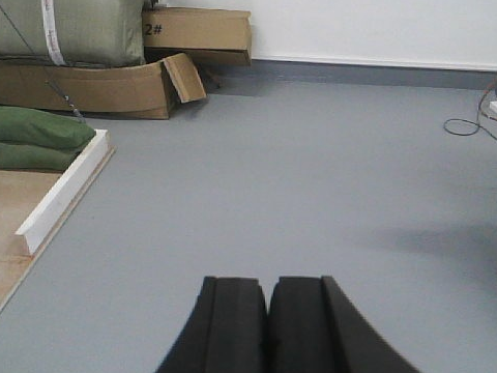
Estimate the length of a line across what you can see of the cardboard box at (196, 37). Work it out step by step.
True size ≈ 25.5 cm
Endpoints: (195, 61), (198, 8)
Size in pixels = √((198 − 195)² + (61 − 8)²) = 53 px
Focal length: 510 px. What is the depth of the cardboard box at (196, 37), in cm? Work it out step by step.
Distance = focal length × true size / size in pixels = 510 × 25.5 / 53 = 245.4 cm
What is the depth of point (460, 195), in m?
1.849
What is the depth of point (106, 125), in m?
2.280
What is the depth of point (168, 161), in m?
2.025
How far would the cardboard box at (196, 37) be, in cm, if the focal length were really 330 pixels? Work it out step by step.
Distance = focal length × true size / size in pixels = 330 × 25.5 / 53 = 158.8 cm
